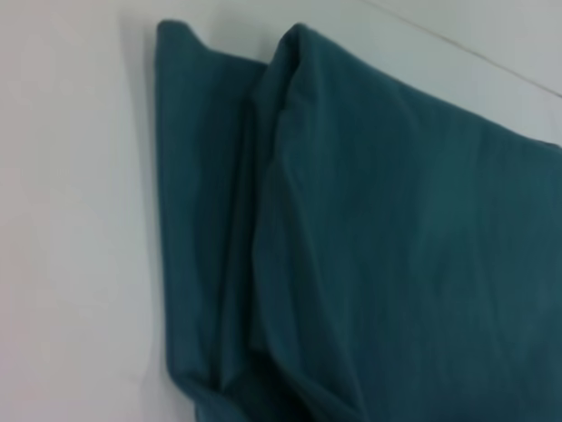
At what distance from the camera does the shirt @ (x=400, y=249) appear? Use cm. The shirt @ (x=400, y=249) sits about 28.1 cm away.
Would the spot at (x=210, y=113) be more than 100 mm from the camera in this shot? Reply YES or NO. YES
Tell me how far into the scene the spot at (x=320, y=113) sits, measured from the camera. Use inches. 9.9 in or so.
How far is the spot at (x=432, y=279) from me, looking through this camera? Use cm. I'd say 28.7 cm.
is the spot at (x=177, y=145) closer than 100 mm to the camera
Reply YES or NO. NO
